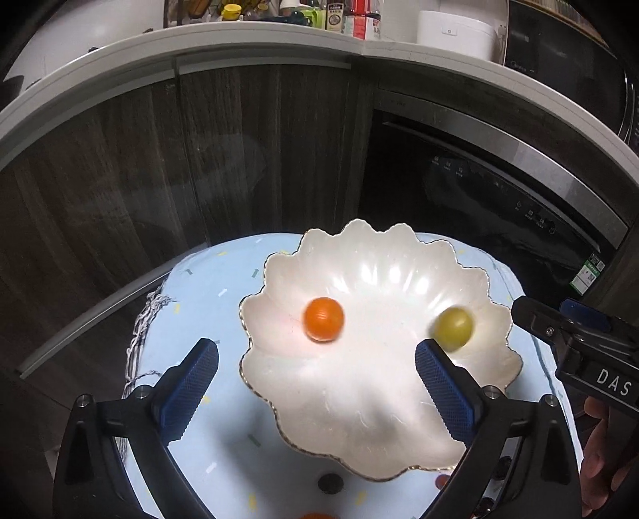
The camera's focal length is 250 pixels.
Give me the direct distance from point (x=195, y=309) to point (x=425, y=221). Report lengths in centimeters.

49.4cm

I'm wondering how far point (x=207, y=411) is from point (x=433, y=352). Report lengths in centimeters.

21.4cm

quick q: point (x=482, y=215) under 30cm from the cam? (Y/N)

N

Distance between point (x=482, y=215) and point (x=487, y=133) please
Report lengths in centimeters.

16.7cm

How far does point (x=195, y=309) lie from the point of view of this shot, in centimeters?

27.5cm

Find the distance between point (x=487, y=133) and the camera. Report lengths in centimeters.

30.0cm

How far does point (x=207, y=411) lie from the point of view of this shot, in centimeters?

19.5cm

